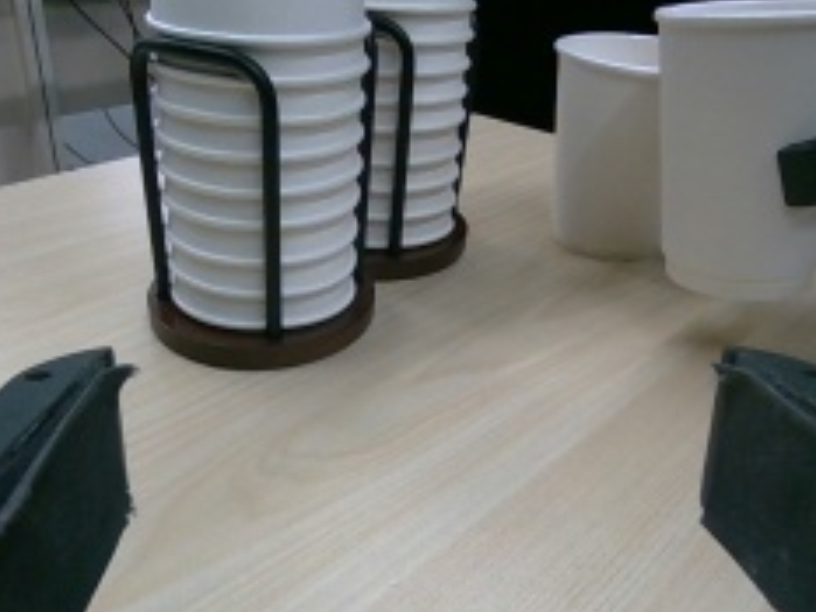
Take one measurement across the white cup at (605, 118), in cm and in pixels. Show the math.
Real span ≈ 11.8 cm
Edges: (605, 33), (605, 257)
Apparent span = 257 - 33 = 224 px
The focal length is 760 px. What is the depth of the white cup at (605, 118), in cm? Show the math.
Distance = focal length × real span / apparent span = 760 × 11.8 / 224 = 40.0 cm
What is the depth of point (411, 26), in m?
0.318
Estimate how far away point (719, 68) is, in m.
0.270
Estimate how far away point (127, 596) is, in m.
0.213
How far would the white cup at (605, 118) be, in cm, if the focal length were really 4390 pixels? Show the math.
Distance = focal length × real span / apparent span = 4390 × 11.8 / 224 = 231.3 cm
